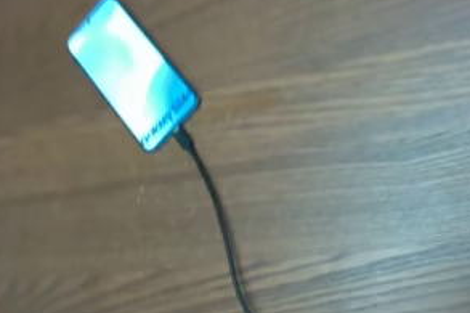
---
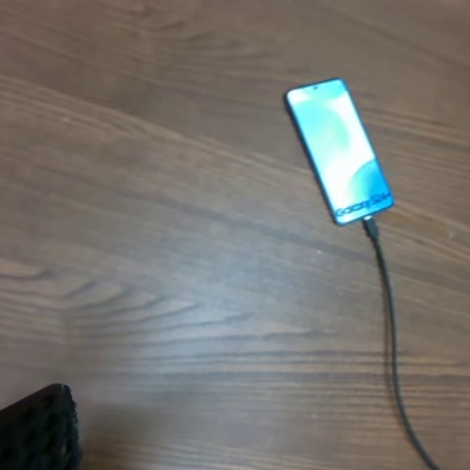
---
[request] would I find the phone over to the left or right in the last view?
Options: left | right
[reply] right
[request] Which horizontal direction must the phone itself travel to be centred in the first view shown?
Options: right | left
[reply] right
